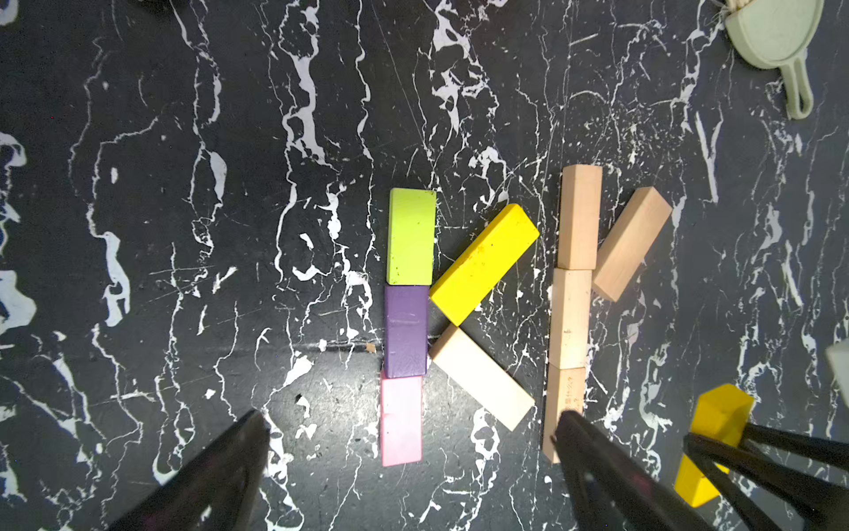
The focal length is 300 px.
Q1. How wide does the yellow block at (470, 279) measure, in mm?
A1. 33 millimetres.

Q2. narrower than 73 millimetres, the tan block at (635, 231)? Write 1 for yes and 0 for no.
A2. 1

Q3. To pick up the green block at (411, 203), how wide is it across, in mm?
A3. 31 millimetres.

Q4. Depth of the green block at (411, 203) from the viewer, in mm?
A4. 198 millimetres.

